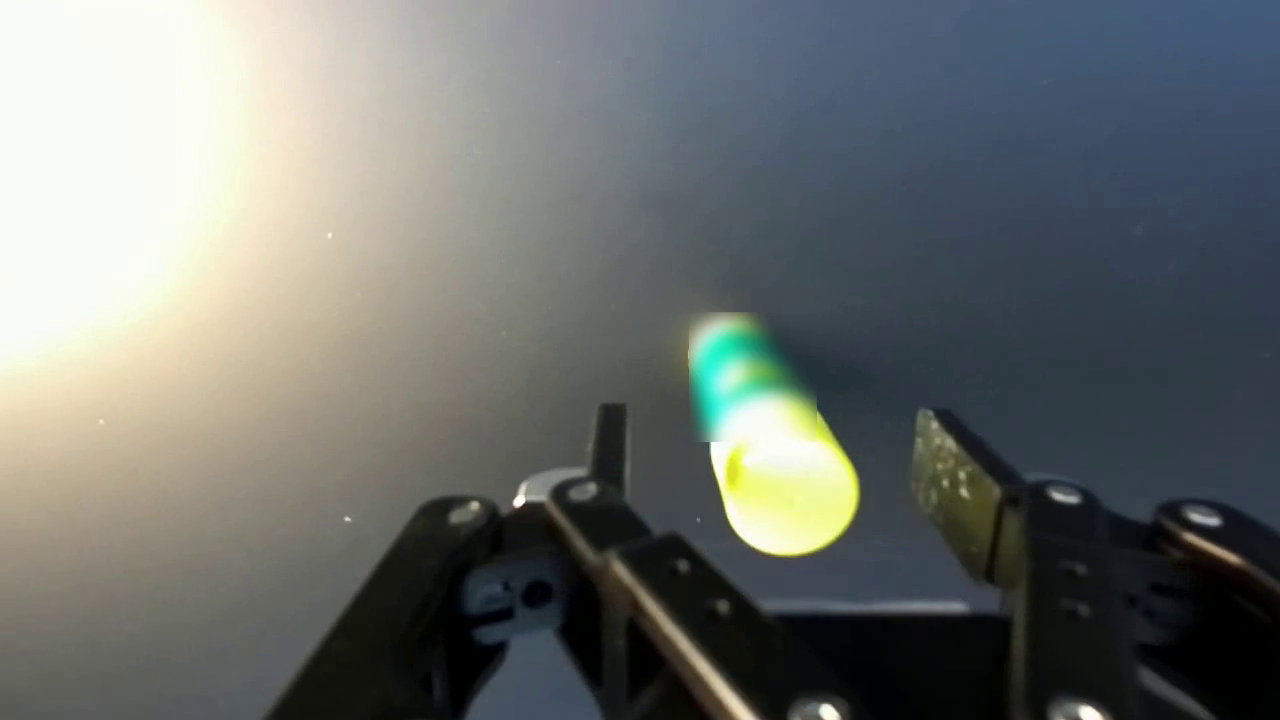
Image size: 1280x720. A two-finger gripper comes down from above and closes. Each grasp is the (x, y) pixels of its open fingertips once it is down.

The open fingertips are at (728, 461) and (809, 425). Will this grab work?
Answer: No

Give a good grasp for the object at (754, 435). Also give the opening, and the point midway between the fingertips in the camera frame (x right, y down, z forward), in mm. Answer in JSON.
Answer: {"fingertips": [[681, 477], [858, 409]], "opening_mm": 56, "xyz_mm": [37, 24, 219]}

